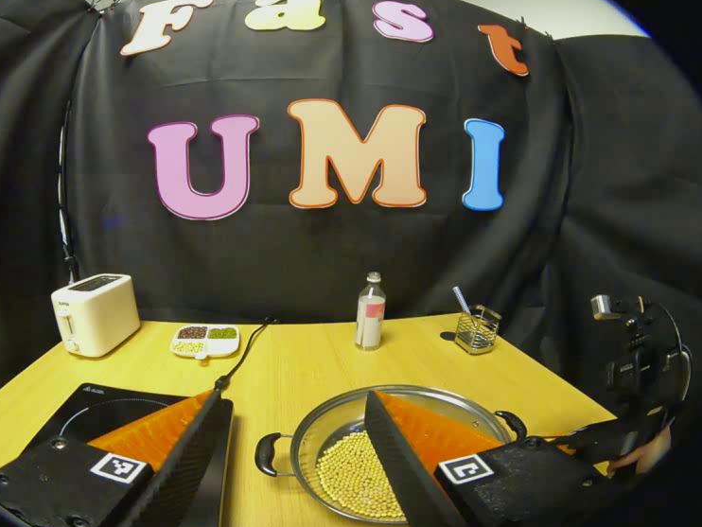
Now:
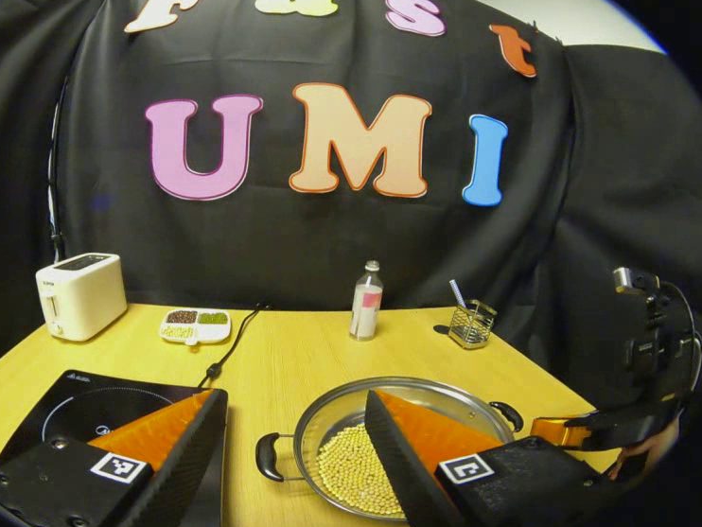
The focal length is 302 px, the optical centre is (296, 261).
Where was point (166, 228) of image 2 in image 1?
[174, 248]
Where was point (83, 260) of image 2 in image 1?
[96, 281]
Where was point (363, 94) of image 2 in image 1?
[356, 106]
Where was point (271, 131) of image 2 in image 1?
[269, 150]
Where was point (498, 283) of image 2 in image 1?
[504, 287]
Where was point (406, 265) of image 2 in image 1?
[411, 274]
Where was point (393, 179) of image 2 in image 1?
[391, 190]
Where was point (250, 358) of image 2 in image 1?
[257, 369]
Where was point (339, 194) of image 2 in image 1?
[339, 208]
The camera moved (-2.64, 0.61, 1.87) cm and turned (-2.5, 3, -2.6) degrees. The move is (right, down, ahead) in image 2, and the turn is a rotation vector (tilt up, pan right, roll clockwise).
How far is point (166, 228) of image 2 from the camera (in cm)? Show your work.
In image 1: (174, 248)
Lens distortion: too large to triangulate
Estimated depth: about 72.0 cm
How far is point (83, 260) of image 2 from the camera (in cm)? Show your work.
In image 1: (96, 281)
Lens distortion: too large to triangulate
Estimated depth: about 56.8 cm
